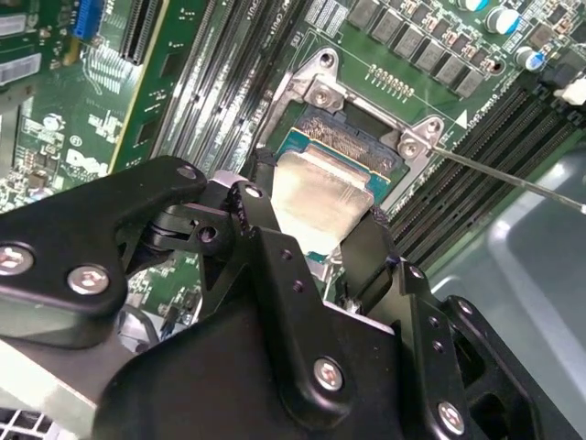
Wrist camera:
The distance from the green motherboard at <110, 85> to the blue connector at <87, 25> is 2.5 cm.
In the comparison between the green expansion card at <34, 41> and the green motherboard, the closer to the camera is the green expansion card.
